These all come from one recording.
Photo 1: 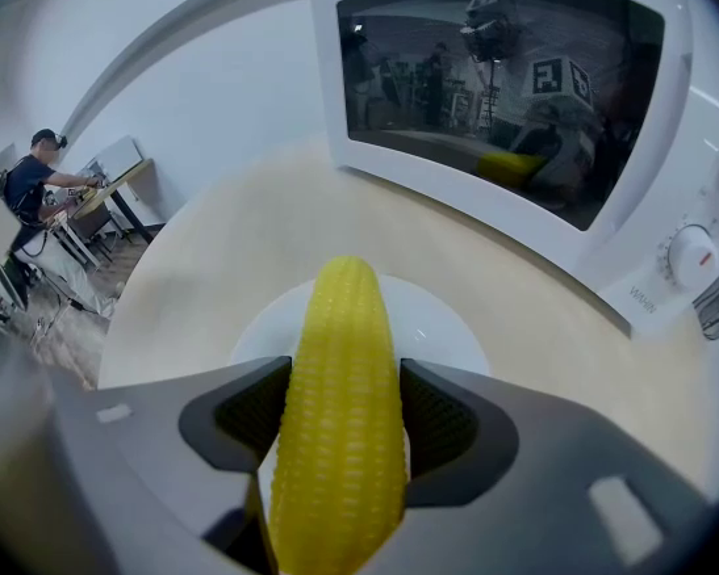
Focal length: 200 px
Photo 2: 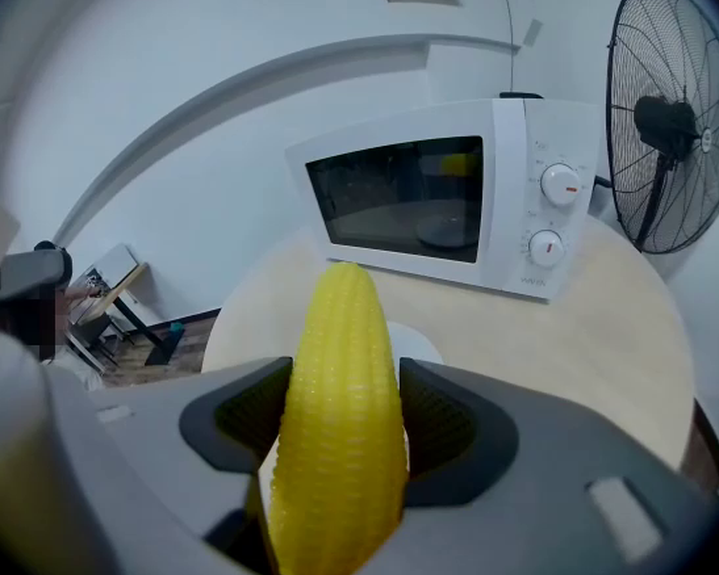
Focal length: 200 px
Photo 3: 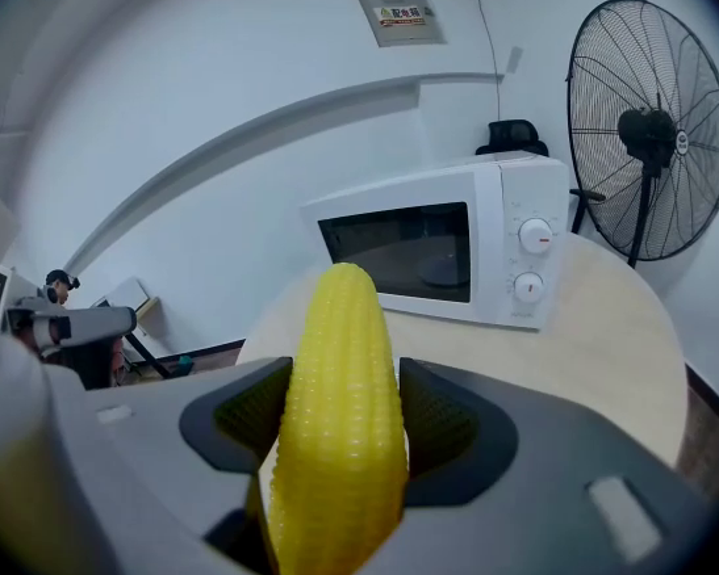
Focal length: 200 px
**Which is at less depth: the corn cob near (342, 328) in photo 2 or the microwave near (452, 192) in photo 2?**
Closer: the corn cob

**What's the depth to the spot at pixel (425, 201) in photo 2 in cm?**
It's roughly 24.0 cm from the lens.

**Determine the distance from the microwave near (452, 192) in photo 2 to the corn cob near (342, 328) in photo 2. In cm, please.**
21.9 cm

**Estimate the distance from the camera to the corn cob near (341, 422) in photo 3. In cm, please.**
Depth: 6.3 cm.

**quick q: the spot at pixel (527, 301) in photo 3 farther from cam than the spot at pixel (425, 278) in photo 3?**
no

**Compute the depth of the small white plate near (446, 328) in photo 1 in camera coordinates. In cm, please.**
Roughly 12.0 cm from the viewpoint.

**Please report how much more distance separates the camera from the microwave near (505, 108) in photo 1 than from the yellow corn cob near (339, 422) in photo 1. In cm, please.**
Roughly 2.4 cm.

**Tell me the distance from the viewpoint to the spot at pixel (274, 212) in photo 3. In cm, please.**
I'd estimate 111.9 cm.

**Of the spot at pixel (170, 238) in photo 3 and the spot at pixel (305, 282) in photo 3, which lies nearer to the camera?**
Should be the spot at pixel (305, 282) in photo 3.

